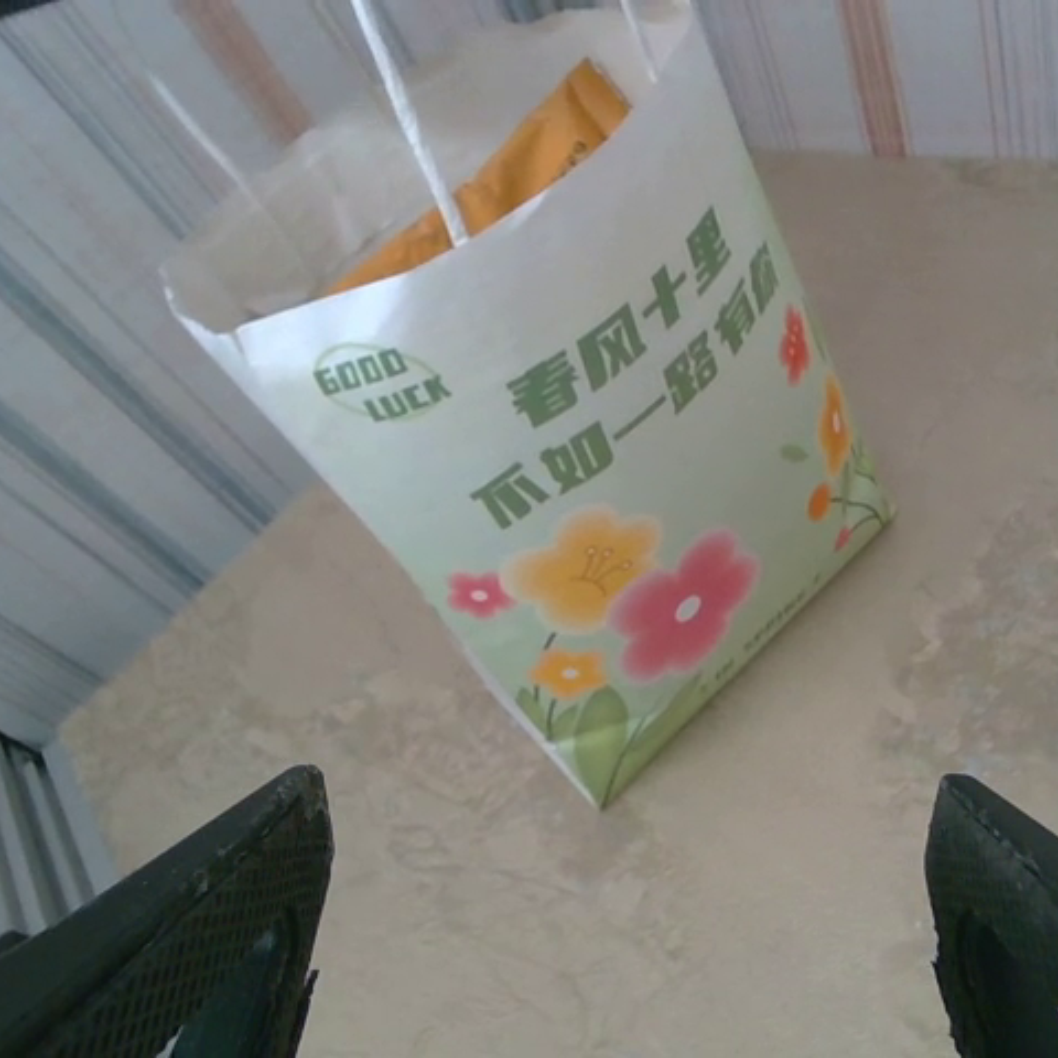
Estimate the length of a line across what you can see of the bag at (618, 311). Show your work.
Physical size ≈ 16.6 cm
Edges: (366, 524), (761, 192)
Size in pixels = √((761 - 366)² + (524 - 192)²) = 516 px
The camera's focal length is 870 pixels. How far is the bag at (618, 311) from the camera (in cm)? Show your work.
Depth = focal length × physical size / size in pixels = 870 × 16.6 / 516 = 28.0 cm
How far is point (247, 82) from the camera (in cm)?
62.8
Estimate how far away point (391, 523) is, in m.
0.267
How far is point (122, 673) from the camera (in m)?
0.631
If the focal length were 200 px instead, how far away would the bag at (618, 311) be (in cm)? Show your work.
Depth = focal length × physical size / size in pixels = 200 × 16.6 / 516 = 6.4 cm
